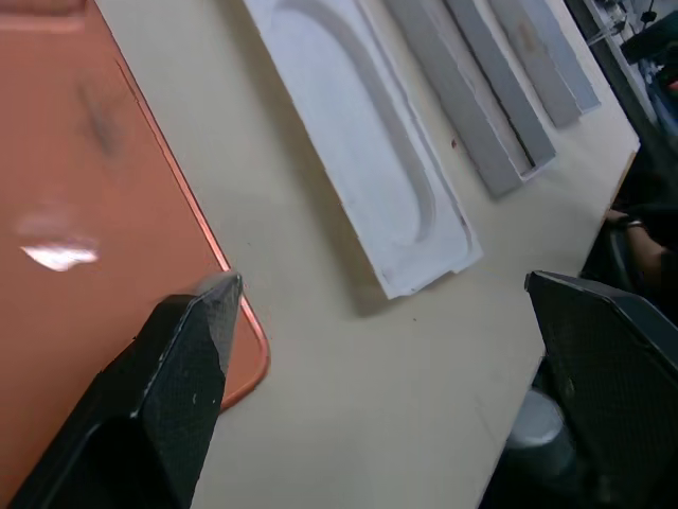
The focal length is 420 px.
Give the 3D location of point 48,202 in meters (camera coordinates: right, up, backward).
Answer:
(-0.069, 0.012, -0.100)

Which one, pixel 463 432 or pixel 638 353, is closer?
pixel 638 353

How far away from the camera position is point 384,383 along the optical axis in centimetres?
15.3

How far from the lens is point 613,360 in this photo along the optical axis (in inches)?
2.72

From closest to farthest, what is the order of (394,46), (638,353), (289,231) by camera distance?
(638,353) → (289,231) → (394,46)

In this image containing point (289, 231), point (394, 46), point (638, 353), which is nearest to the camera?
point (638, 353)

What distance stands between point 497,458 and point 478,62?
10.09 inches

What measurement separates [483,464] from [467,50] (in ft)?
0.876

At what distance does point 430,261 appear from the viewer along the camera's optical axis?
0.189 m

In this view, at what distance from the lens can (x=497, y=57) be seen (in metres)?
0.303

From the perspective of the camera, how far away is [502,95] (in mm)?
297

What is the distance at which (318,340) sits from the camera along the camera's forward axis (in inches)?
5.56

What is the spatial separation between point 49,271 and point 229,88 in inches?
3.58

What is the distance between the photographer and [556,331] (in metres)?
0.088

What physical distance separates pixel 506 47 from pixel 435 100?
6.26 inches

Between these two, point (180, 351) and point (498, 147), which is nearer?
point (180, 351)

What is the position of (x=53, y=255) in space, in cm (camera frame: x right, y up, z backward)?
(-6.6, -0.1, -9.7)

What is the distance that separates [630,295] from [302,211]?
0.353 ft

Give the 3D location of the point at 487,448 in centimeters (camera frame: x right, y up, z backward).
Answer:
(6.4, -8.2, -17.4)

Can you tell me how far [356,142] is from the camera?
0.606 feet

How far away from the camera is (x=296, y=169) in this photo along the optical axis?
0.161m

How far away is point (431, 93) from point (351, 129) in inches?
3.36

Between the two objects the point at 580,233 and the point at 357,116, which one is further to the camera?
the point at 580,233
